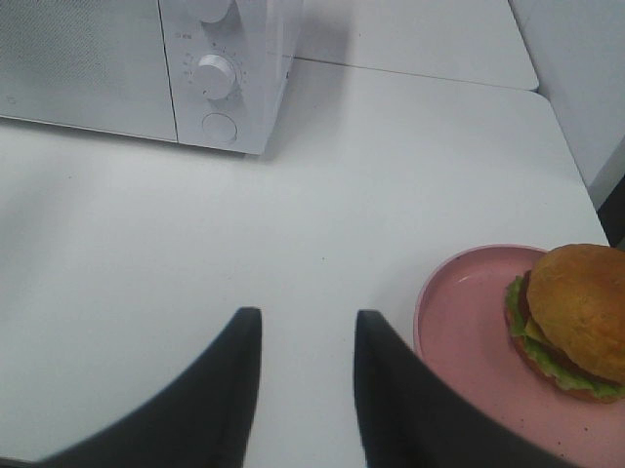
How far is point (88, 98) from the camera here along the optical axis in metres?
0.48

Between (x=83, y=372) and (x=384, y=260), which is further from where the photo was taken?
(x=384, y=260)

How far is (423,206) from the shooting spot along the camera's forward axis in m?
0.50

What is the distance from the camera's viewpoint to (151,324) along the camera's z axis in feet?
1.25

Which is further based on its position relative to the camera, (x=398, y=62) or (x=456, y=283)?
(x=398, y=62)

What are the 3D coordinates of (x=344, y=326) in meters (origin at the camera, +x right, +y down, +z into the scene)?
(0.025, 0.089, 0.395)

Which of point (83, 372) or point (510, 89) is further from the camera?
point (510, 89)

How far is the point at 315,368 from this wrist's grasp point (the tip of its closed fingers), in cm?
26.2

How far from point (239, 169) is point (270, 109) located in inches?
2.79

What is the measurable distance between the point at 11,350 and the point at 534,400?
15.07 inches

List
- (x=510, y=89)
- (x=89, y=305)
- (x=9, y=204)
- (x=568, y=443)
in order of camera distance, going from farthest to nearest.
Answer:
(x=510, y=89), (x=9, y=204), (x=89, y=305), (x=568, y=443)

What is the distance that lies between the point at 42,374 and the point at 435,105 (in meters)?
0.51

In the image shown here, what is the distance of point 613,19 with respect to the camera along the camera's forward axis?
1.740 feet

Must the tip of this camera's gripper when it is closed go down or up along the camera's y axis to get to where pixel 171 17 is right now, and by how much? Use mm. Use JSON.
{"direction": "up", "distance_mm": 199}

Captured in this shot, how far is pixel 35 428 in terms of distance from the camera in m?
0.32

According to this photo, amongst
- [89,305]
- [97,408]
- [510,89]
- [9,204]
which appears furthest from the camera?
[510,89]

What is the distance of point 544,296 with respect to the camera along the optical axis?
1.116ft

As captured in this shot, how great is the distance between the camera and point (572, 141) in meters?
0.59

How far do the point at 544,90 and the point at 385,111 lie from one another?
0.24 m

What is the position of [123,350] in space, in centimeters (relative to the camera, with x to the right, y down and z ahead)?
(-14.1, 10.0, 36.6)

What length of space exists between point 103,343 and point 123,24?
0.27m

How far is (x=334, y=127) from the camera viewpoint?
0.58 metres

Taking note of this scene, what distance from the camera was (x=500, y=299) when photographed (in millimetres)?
415

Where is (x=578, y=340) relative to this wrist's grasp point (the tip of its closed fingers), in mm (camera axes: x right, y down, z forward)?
(173, 50, 200)

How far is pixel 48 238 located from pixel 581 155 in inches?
22.19

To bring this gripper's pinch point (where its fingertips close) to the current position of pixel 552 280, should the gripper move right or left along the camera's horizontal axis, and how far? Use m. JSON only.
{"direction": "right", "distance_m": 0.166}

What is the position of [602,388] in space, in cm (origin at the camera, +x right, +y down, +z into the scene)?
(20.2, 12.0, 34.4)
